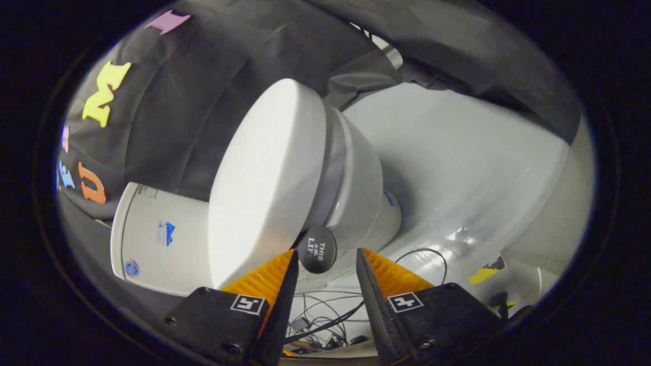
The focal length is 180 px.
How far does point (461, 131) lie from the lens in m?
0.41

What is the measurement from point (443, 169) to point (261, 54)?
2.778 ft

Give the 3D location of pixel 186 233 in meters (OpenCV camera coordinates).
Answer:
(-0.387, 0.162, 0.372)

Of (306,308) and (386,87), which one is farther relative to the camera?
(386,87)

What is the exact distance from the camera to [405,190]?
1.632 feet

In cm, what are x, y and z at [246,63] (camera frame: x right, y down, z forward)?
(-34.7, -59.2, 55.9)

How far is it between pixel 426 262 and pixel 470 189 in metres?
0.25

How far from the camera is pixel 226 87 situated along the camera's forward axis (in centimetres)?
60.7

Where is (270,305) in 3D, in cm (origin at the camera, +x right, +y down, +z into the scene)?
(-2.7, 7.0, 6.7)

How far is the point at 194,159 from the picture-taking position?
760mm

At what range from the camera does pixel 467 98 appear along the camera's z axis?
1.318 feet

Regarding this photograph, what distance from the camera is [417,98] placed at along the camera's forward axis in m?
0.56

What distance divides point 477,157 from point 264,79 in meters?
0.89

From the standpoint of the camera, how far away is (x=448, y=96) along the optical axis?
0.46 m

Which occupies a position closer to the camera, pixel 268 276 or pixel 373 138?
pixel 268 276

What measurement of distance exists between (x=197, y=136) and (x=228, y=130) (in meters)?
0.17

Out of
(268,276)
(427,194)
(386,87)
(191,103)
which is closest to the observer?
(268,276)

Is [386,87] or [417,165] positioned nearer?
[417,165]

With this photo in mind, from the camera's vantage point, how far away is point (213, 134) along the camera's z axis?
0.73m

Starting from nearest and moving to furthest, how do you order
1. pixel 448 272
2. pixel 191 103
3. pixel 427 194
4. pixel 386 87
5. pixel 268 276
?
pixel 268 276 < pixel 448 272 < pixel 427 194 < pixel 191 103 < pixel 386 87

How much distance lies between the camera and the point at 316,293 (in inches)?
22.59

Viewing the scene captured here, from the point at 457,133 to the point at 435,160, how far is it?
0.13 meters

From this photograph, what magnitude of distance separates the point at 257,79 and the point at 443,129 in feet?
2.58
